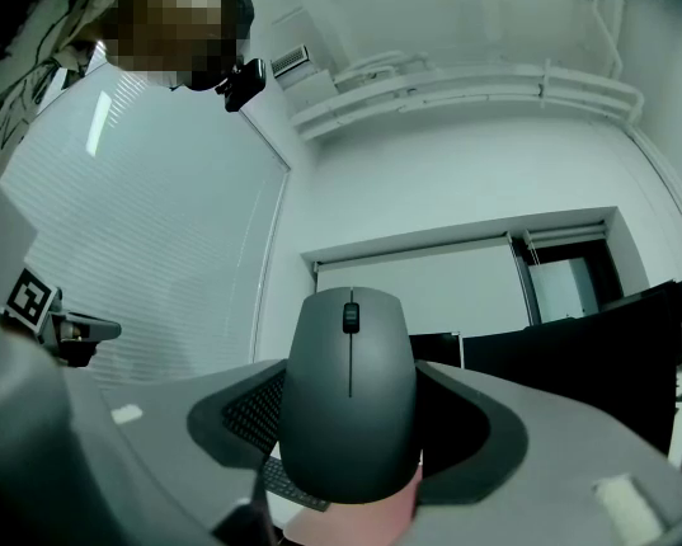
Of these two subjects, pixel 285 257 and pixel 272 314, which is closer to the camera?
pixel 272 314

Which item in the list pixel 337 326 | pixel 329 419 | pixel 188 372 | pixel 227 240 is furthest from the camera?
pixel 227 240

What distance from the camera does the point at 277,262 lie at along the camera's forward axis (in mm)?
1078

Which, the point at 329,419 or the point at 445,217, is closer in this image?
the point at 329,419

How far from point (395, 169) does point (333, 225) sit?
1.935 ft

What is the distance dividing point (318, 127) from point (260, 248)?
1098mm

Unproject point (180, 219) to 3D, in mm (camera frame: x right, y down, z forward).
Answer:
(-628, -207, 624)

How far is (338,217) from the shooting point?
4.106 feet

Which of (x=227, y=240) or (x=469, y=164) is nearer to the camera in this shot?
(x=227, y=240)

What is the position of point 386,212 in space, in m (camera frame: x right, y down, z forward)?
(0.273, -0.364, 1.105)

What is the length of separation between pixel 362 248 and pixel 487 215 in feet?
2.413

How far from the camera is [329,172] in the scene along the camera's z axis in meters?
1.489

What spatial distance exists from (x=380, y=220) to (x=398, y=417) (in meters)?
1.114

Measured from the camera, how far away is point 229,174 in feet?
2.739

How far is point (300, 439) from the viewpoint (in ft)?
0.251

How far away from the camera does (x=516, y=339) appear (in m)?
0.369

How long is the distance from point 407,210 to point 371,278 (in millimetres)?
463

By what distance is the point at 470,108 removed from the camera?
1152 mm

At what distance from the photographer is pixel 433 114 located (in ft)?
4.210

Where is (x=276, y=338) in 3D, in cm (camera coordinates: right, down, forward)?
(-35.2, 35.2, 99.1)

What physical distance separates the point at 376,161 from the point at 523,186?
101.0cm

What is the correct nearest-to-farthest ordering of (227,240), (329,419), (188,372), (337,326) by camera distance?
(329,419), (337,326), (188,372), (227,240)

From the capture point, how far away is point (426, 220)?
0.980 meters
